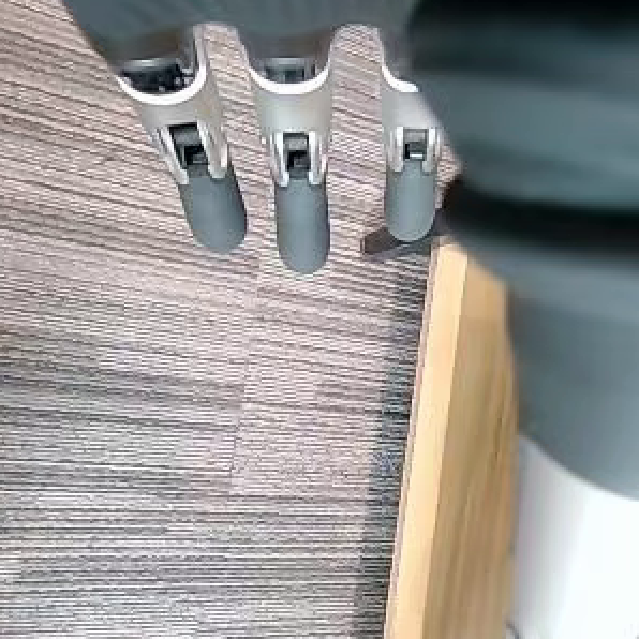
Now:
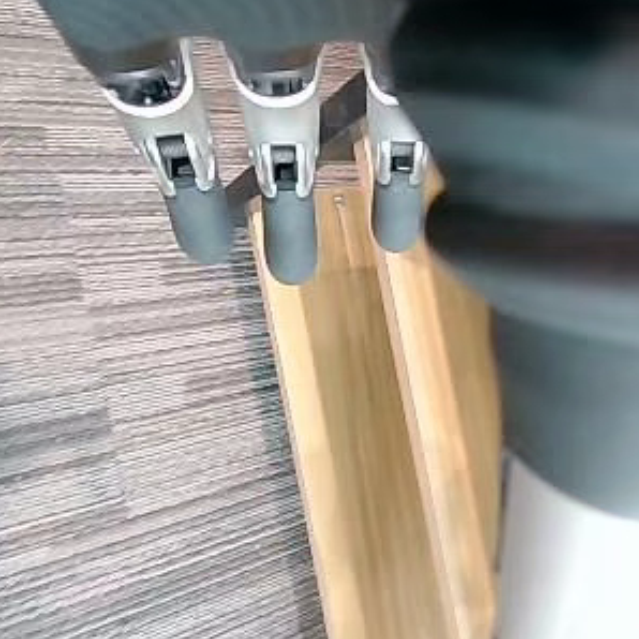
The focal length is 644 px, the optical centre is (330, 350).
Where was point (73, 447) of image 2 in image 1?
[204, 410]
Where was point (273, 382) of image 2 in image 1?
[399, 409]
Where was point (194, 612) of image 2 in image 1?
[256, 605]
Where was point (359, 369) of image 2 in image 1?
[493, 428]
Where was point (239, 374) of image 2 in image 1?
[368, 391]
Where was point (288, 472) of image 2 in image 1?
[384, 502]
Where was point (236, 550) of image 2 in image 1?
[313, 560]
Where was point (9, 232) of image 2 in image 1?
hidden
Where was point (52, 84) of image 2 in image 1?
hidden
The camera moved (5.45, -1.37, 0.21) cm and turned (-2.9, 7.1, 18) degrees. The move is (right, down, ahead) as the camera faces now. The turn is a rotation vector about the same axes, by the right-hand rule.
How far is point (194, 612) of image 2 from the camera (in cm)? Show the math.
In image 1: (256, 605)
Lens distortion: small
Without the rotation = (256, 605) rotated by (2.9, -7.1, -18) degrees = (255, 594)
Disparity in x = 255 - 194 = 61 px
Pixels from centre = 255 - 330 = -75 px
Depth = (focal length · move right - pixels from centre · move ahead) / disparity = (644 · 5.45 - (-75) · 0.21) / 61 = (3509.8 - (-15.75)) / 61 = 3525.55 / 61 = 57.8 cm
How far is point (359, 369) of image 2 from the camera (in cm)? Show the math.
In image 1: (493, 428)
Lens distortion: small
Without the rotation = (493, 428) rotated by (2.9, -7.1, -18) degrees = (422, 354)
Disparity in x = 422 - 359 = 63 px
Pixels from centre = 422 - 330 = 92 px
Depth = (focal length · move right - pixels from centre · move ahead) / disparity = (644 · 5.45 - 92 · 0.21) / 63 = (3509.8 - 19.32) / 63 = 3490.48 / 63 = 55.4 cm
